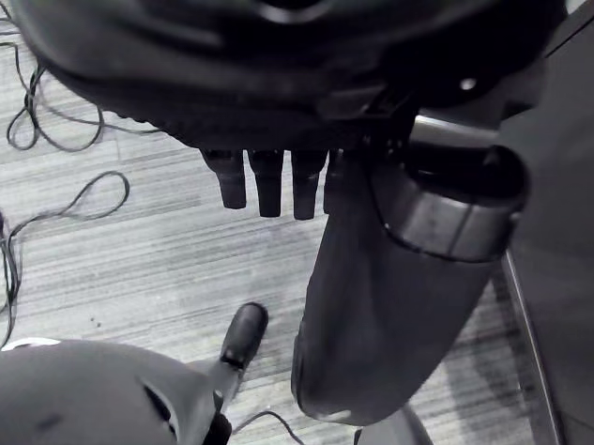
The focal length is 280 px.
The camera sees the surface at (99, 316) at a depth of 614 millimeters.
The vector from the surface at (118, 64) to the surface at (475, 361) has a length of 748 millimeters.
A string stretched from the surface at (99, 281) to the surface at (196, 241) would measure 217 millimeters.
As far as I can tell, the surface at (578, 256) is 252 millimeters from the camera.
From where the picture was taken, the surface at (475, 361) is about 581 millimeters away.
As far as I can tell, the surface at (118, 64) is 47 millimeters from the camera.
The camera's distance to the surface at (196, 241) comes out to 637 millimeters.
